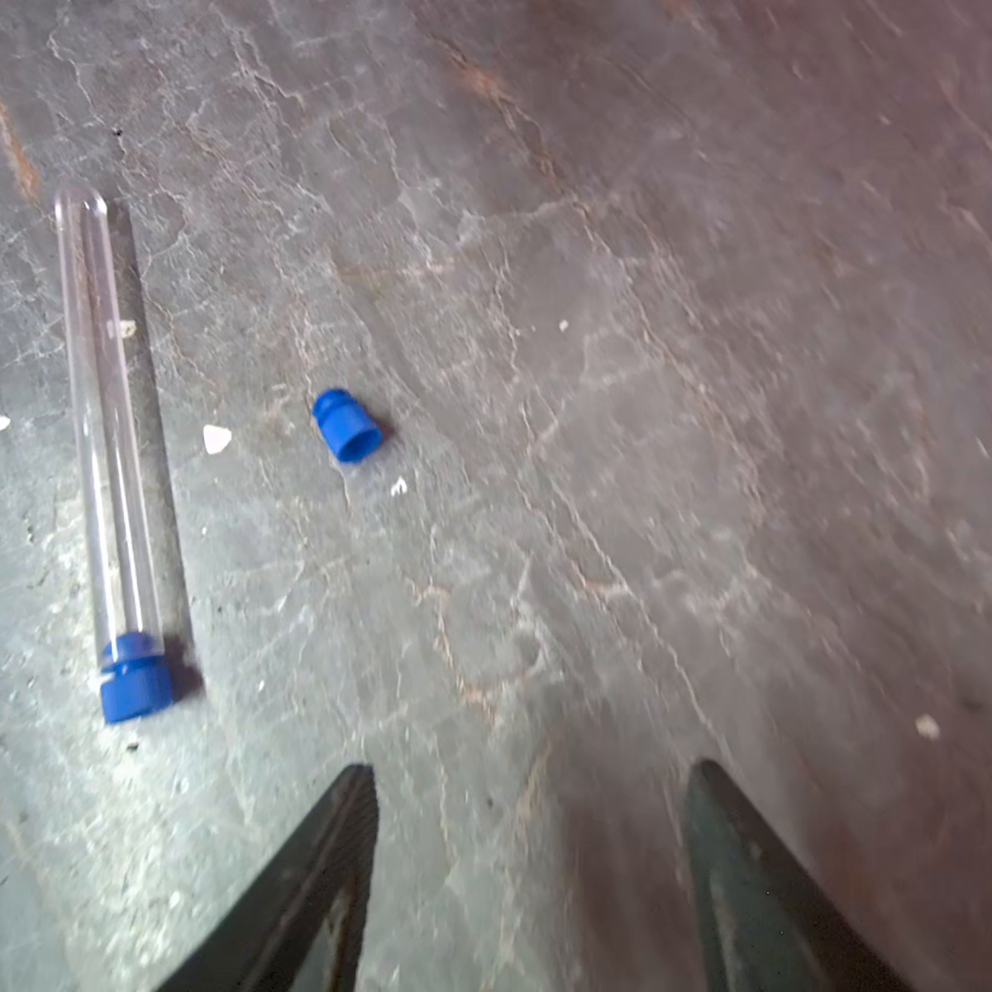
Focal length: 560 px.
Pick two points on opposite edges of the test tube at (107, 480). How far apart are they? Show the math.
Real span ~ 16.5 cm
Endpoints: (67, 183), (139, 715)
Span in pixels = sqrt((139 - 67)**2 + (715 - 183)**2) = 537 px
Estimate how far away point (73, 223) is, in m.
0.185
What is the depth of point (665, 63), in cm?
24.2
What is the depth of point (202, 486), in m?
0.173
